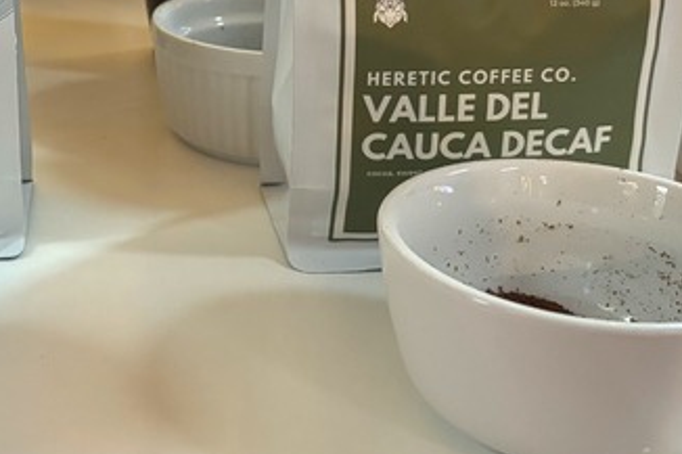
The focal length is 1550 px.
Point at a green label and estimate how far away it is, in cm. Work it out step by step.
Location: (490, 65)
Edge pixels: (339, 111), (657, 15)
Apparent span = √((657 - 339)² + (111 - 15)²) = 332 px
Real span ≈ 11.4 cm
Distance from the camera = focal length · real span / apparent span = 1550 · 11.4 / 332 = 53.2 cm
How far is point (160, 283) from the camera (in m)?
0.523
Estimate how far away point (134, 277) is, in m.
0.527
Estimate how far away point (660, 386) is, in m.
0.403
